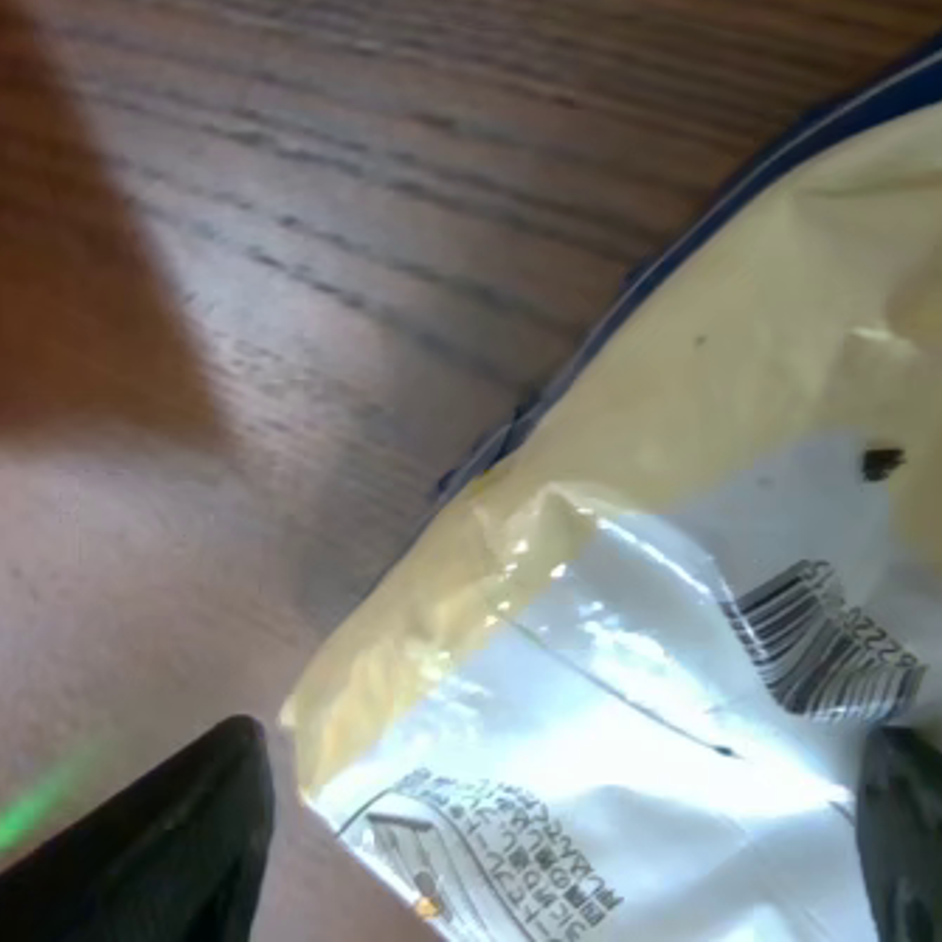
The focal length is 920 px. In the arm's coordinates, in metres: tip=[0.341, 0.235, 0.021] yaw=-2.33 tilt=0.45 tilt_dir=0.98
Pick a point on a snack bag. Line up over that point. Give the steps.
Snack bag: pixel (870, 496)
Where the gripper would land: (563, 767)
Offset right in the image ≈ 0.023 m
Offset up in the image ≈ 0.034 m
Image right, in the arm's axes = (cos(yaw), sin(yaw)) = (cos(-2.33), sin(-2.33)) = (-0.688, -0.725)
Image up, in the arm's axes = (-sin(yaw), cos(yaw)) = (0.725, -0.688)
Move = offset right × image right + offset up × image up = 0.023 × (-0.688, -0.725) + 0.034 × (0.725, -0.688) = (0.009, -0.040) m
Target = tip + move = (0.341, 0.235) + (0.009, -0.040) = (0.350, 0.195) m
Length of the move = √(0.009² + (-0.040)²) = 0.041 m
Lined up to begin with (within 0.02 m)? 0.041 ≥ 0.02, so no
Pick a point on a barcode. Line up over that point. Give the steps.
Barcode: pixel (839, 673)
Where the gripper would land: (563, 767)
Offset right in the image ≈ 0.024 m
Offset up in the image ≈ 0.017 m
Image right, in the arm's axes = (cos(yaw), sin(yaw)) = (cos(-2.33), sin(-2.33)) = (-0.688, -0.725)
Image up, in the arm's axes = (-sin(yaw), cos(yaw)) = (0.725, -0.688)
Move = offset right × image right + offset up × image up = 0.024 × (-0.688, -0.725) + 0.017 × (0.725, -0.688) = (-0.004, -0.029) m
Target = tip + move = (0.341, 0.235) + (-0.004, -0.029) = (0.337, 0.206) m
Length of the move = √((-0.004)² + (-0.029)²) = 0.029 m
Lined up to begin with (within 0.02 m)? 0.029 ≥ 0.02, so no
